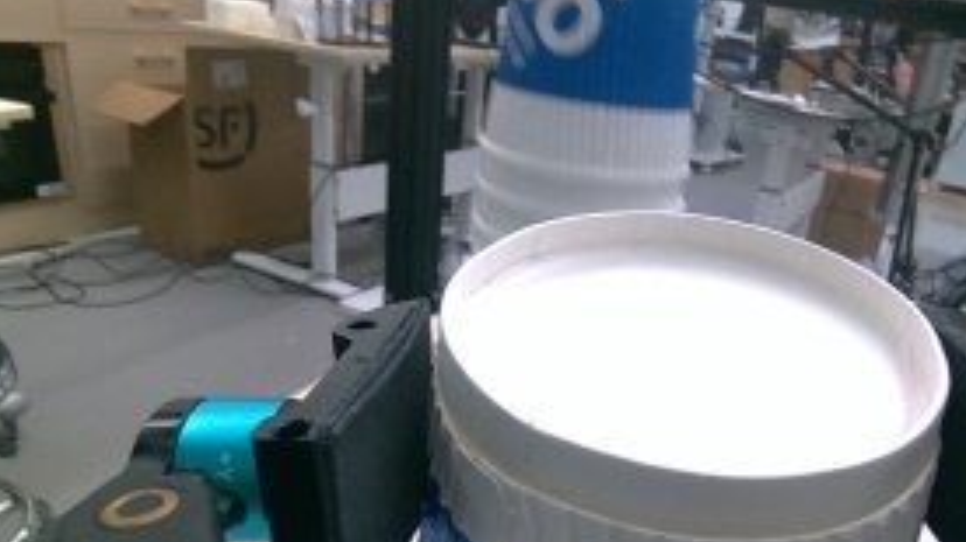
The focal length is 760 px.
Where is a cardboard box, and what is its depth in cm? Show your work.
Position in the image: (222, 138)
Opposite edges: (189, 50), (236, 248)
Span in pixels = √((236 − 189)² + (248 − 50)²) = 204 px
Physical span ≈ 60.3 cm
Depth = focal length × physical span / span in pixels = 760 × 60.3 / 204 = 224.6 cm
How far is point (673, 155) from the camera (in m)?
0.259
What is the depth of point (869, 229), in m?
3.369
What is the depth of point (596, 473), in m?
0.073
